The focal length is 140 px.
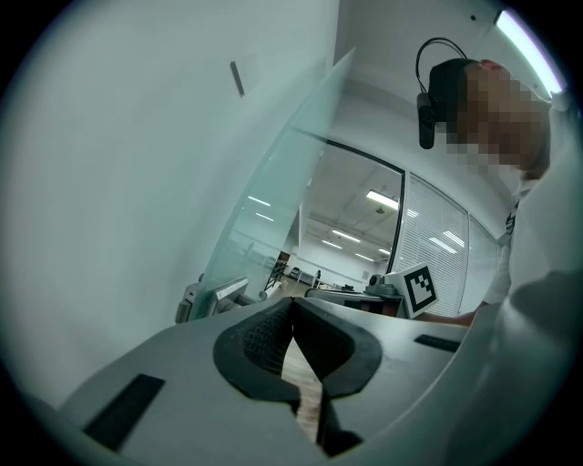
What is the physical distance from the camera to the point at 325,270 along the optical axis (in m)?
4.557

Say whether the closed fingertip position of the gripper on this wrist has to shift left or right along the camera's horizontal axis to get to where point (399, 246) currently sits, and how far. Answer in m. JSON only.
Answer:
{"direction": "right", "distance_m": 0.886}

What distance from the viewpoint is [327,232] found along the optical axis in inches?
178.74

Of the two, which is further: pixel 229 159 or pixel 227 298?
pixel 229 159

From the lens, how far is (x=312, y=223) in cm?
460.5

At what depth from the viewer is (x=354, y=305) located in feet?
0.531

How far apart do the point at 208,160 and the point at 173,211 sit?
12.6 centimetres

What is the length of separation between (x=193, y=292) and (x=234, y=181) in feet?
1.036

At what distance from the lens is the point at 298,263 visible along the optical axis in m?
4.716

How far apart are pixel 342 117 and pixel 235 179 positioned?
149.7 cm

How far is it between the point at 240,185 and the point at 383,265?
5.425m

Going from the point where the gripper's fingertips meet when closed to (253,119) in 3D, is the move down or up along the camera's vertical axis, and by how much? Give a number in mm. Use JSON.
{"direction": "up", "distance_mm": 369}

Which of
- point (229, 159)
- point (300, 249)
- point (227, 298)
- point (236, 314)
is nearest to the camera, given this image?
point (236, 314)

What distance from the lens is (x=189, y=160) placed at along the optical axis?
20.3cm

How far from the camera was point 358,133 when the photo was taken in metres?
1.132

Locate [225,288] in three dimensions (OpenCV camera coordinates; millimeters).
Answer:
(-97, 84, 186)

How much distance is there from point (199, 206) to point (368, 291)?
38.7cm

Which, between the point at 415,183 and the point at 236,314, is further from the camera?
the point at 415,183

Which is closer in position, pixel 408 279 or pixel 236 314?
pixel 236 314

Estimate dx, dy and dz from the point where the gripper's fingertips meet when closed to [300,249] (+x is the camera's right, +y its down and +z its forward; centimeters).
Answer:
(31.4, 52.0, 454.8)

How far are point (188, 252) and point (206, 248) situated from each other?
63 millimetres

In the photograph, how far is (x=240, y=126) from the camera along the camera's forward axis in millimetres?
282

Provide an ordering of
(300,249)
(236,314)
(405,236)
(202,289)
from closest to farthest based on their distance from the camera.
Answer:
1. (236,314)
2. (202,289)
3. (405,236)
4. (300,249)

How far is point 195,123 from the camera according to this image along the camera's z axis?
6.85 inches

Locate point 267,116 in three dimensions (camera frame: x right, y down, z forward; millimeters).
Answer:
(-74, -372, 360)

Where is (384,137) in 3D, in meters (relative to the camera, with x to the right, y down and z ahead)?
(0.988, -1.003, 1.108)

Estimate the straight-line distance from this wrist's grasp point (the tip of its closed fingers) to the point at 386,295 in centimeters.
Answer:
14.0
